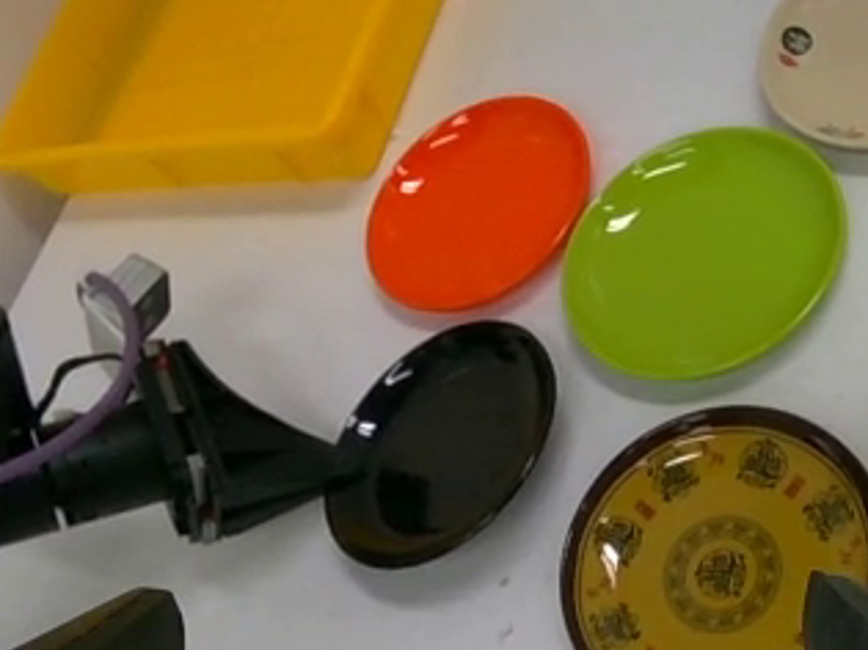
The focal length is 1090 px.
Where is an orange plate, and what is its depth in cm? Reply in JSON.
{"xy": [478, 207], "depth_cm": 65.3}
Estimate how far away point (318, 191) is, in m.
0.736
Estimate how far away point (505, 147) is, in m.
0.663
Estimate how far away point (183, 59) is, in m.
0.889
